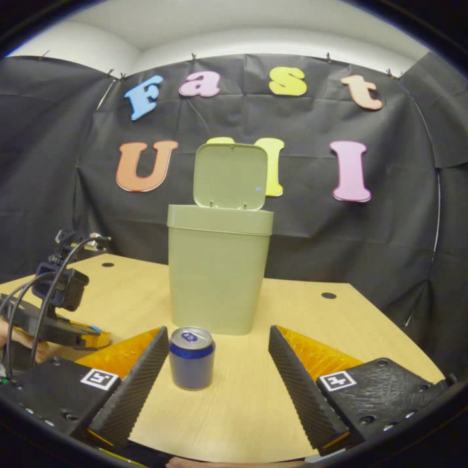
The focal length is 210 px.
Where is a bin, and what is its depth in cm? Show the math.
Position in the image: (219, 268)
Edge pixels: (169, 233), (269, 242)
Apparent size = √((269 - 169)² + (242 - 233)²) = 100 px
Actual size ≈ 18.7 cm
Distance from the camera = focal length × actual size / apparent size = 210 × 18.7 / 100 = 39.3 cm
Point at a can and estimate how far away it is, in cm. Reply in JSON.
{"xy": [191, 357], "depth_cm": 22.3}
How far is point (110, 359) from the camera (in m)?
0.087
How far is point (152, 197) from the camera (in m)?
0.893
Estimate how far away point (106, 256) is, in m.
0.891
